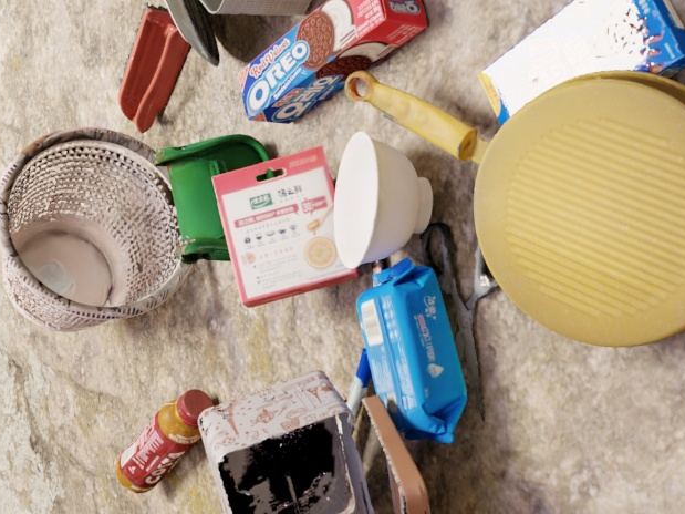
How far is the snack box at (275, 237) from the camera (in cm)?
96.9
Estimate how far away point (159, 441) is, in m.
1.159
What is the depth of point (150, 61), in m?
1.123
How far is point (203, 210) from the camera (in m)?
1.001
